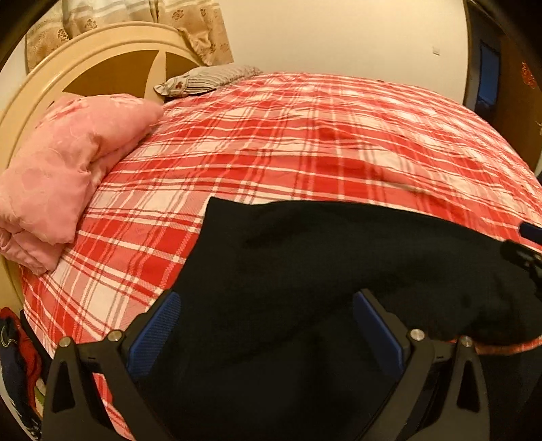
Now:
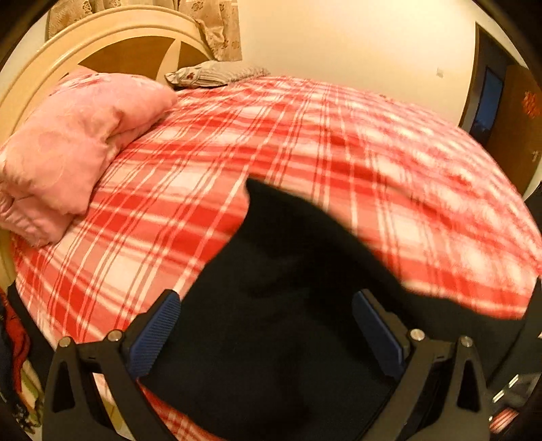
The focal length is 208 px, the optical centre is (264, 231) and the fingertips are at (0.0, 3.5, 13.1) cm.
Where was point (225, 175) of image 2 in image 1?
[197, 190]
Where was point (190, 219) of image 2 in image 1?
[159, 243]
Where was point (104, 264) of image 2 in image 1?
[88, 291]
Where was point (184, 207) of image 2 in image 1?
[155, 230]
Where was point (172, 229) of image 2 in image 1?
[143, 254]
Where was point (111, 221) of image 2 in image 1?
[94, 248]
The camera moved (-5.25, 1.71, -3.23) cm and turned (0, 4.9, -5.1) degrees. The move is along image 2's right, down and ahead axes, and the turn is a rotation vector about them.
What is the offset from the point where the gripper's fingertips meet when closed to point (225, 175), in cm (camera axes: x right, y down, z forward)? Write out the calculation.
Same point in image 1: (197, 190)
Lens distortion: small
With the camera's turn undone = (197, 190) rotated by (0, -4.9, 5.1) degrees = (181, 182)
Parallax in x = 181 - 225 = -44 px
Pixels from centre = 181 - 264 = -83 px
Depth = (focal length × move right - pixels from centre × move ahead) / parallax = (208 × (-5.25) - (-83) × (-3.23)) / (-44) = (-1092 - 268.09) / (-44) = -1360.09 / (-44) = 30.9 cm
Right of the camera ≈ -6.1 cm
Down from the camera ≈ -8.7 cm
From the fingertips = (right, down, depth) - fingertips = (-6.1, -8.7, 30.9) - (0.0, 3.5, 13.1) = (-6.1, -12.2, 17.8) cm
Between the fingers? no
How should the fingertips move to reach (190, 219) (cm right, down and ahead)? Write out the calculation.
Same point in image 1: (159, 243)
Lens distortion: too large to triangulate
Depth by eye ≈ 24.6 cm
Right of the camera ≈ -9.3 cm
Down from the camera ≈ -1.5 cm
From the fingertips = (right, down, depth) - fingertips = (-9.3, -1.5, 24.6) - (0.0, 3.5, 13.1) = (-9.3, -5.0, 11.5) cm
Between the fingers? no
